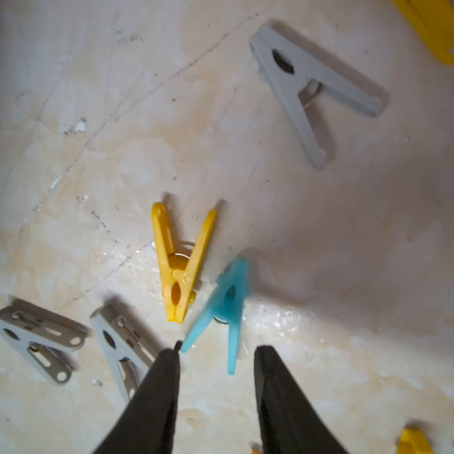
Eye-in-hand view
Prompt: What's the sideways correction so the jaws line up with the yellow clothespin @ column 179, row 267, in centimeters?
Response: 2.1 centimeters to the left, roughly.

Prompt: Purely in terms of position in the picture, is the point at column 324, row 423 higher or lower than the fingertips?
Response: The point at column 324, row 423 is lower in the picture.

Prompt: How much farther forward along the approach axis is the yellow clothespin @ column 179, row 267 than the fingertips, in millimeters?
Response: Looks like 39 millimeters.

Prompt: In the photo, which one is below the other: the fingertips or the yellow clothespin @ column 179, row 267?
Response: In the photo, the fingertips are below the yellow clothespin @ column 179, row 267.

